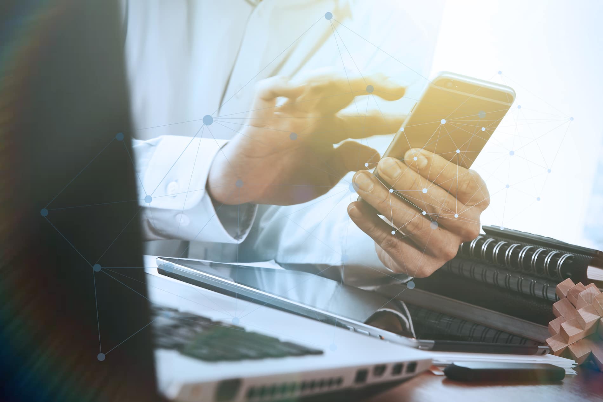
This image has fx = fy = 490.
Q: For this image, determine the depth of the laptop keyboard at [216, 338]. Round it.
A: 34 cm.
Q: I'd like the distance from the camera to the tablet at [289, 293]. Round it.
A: 40 cm.
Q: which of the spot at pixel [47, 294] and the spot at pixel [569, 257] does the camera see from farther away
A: The spot at pixel [569, 257].
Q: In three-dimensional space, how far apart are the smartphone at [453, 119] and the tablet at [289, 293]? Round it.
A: 20 cm.
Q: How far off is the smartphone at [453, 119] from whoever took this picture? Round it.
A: 40 cm.
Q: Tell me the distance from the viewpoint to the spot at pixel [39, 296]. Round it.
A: 35 cm.
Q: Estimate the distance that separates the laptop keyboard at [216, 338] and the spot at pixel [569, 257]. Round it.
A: 32 cm.
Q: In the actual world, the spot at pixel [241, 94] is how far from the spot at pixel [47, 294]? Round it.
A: 21 cm.
